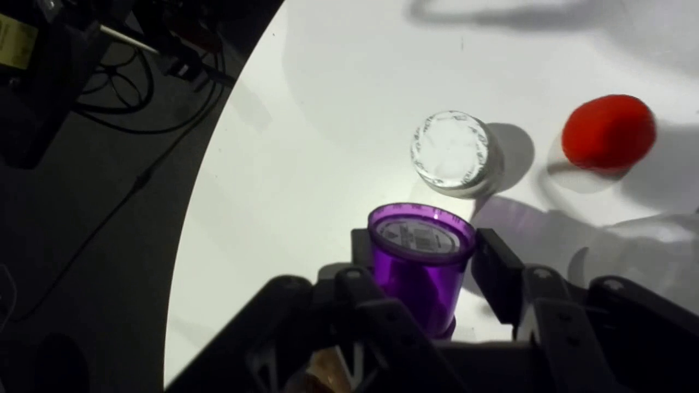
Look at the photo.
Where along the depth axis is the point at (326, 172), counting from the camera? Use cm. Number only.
33

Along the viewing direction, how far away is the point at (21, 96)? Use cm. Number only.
36

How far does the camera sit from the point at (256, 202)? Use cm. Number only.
36

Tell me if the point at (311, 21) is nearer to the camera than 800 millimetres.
Yes

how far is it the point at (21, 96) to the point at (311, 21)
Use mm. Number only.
272

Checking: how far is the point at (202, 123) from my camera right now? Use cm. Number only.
131

